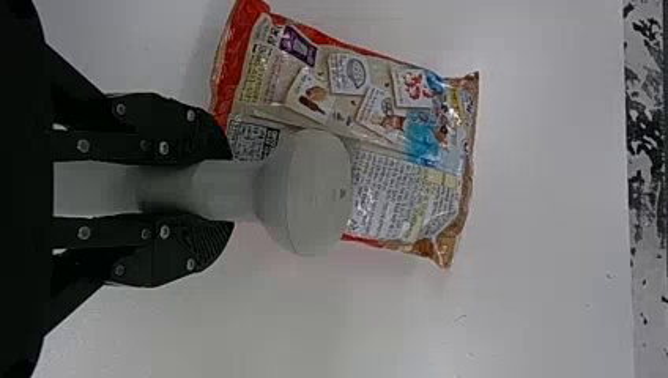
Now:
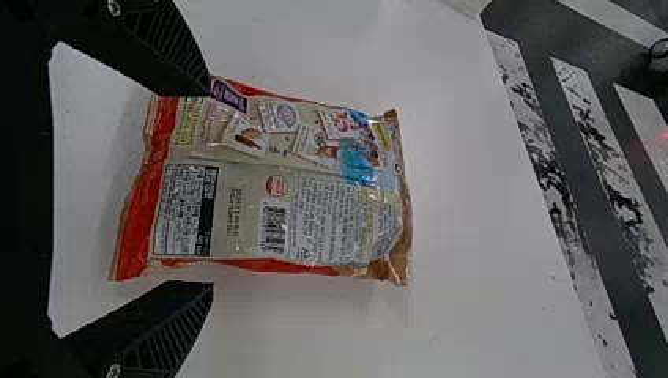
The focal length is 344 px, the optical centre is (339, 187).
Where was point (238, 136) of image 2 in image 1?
[303, 97]
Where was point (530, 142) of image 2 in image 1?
[633, 96]
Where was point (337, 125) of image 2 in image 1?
[410, 90]
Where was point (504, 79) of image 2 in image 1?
[627, 12]
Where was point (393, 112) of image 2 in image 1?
[475, 76]
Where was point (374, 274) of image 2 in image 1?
[417, 252]
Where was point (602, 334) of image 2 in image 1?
[645, 314]
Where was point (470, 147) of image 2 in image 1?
[556, 120]
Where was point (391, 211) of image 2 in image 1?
[449, 196]
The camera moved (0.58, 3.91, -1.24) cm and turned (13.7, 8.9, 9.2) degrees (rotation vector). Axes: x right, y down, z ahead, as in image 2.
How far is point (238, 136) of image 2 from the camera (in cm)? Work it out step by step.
In image 1: (303, 97)
Lens distortion: small
Corrected for the turn = (303, 97) rotated by (-13.7, -8.9, -9.2) degrees = (242, 191)
Parallax in y = 191 - 136 = 55 px
Pixels from centre = 191 - 187 = 4 px
Depth = (focal length · move down - pixels from centre · move ahead) / parallax = (344 · 3.91 - 4 · (-1.24)) / 55 = (1345.04 - (-4.96)) / 55 = 1350 / 55 = 24.5 cm
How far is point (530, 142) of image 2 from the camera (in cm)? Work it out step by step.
In image 1: (633, 96)
Lens distortion: small
Corrected for the turn = (633, 96) rotated by (-13.7, -8.9, -9.2) degrees = (532, 150)
Parallax in y = 150 - 142 = 8 px, too small to triangulate
Estimated depth ≈ 186.7 cm
